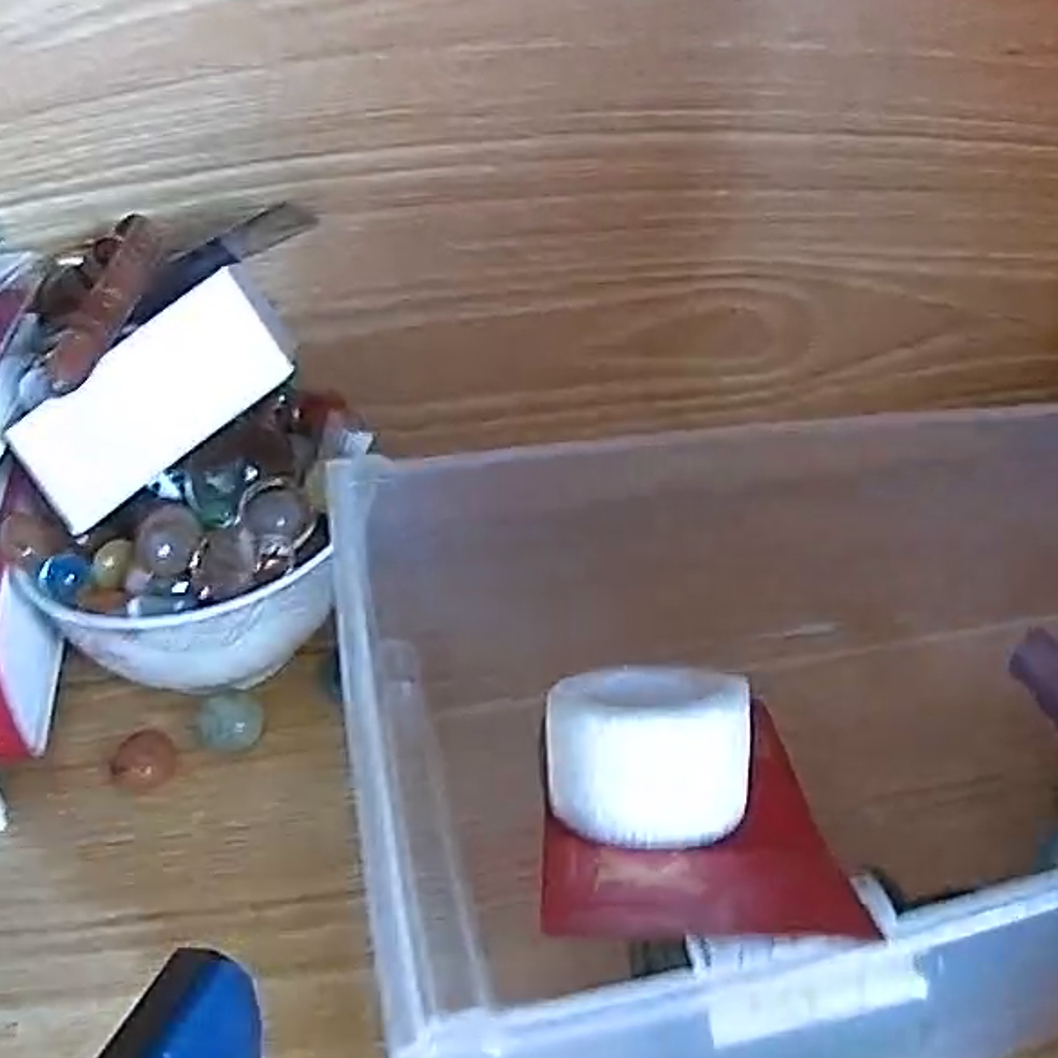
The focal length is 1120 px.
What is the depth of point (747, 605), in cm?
32.9
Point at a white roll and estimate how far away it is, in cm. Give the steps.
Position in the image: (649, 754)
Edges: (546, 758), (750, 758)
Size in the image = 750 − 546 = 204 px
True size ≈ 3.8 cm
Distance = focal length × true size / size in the image = 1120 × 3.8 / 204 = 20.9 cm
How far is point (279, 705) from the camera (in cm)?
30.8
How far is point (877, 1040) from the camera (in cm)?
20.1
